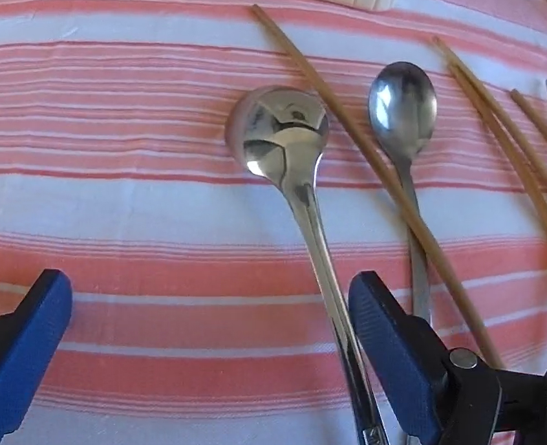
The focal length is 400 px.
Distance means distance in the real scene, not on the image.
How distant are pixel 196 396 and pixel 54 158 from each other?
0.10 meters

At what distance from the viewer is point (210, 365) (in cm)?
11.2

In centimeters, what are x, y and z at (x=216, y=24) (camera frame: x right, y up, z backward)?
(-2.8, 10.4, -19.1)

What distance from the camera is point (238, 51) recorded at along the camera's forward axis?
0.18 m

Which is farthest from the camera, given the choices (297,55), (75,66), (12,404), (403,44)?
(403,44)

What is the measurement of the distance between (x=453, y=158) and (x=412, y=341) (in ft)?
0.39

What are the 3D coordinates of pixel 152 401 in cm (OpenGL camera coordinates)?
(-3.2, -5.2, -10.2)

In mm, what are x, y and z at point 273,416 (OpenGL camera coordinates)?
(2, -57, -108)

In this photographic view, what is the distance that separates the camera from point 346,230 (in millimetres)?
145

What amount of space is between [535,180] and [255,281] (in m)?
0.17

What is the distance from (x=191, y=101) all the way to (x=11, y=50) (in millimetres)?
101

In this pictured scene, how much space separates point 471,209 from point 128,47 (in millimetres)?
177

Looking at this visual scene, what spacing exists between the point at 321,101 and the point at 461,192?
7.7 cm

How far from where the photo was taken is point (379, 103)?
6.52 inches

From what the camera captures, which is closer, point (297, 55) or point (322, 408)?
point (322, 408)

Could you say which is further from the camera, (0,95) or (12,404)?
(0,95)

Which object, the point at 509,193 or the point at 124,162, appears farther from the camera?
the point at 509,193

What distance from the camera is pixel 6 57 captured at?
0.496ft

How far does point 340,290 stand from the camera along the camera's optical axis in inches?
5.10

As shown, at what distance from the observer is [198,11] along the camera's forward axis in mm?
195

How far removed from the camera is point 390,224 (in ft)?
0.49

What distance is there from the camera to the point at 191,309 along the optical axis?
0.389 feet

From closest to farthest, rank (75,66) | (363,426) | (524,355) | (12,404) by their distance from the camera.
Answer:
1. (12,404)
2. (363,426)
3. (524,355)
4. (75,66)
